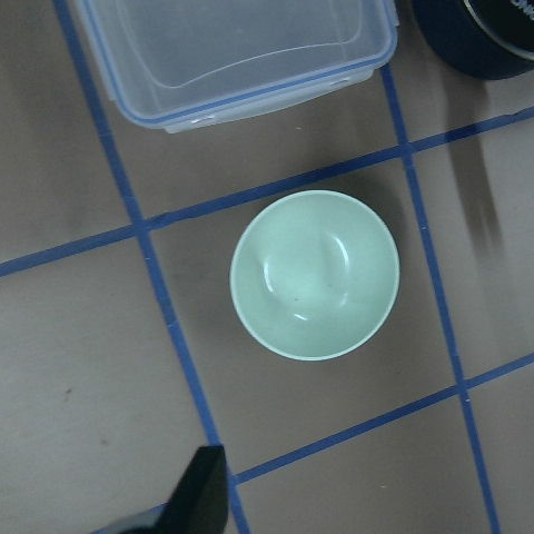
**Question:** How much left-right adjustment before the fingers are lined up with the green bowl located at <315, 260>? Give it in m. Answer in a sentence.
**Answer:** Centering the tool tip on the green bowl located at <315, 260> calls for a sideways translation of 0.036 metres left.

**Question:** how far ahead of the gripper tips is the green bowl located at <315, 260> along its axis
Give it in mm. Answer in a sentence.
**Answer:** In the pointing direction, the distance still to close between the jaws and the green bowl located at <315, 260> is 298 millimetres.

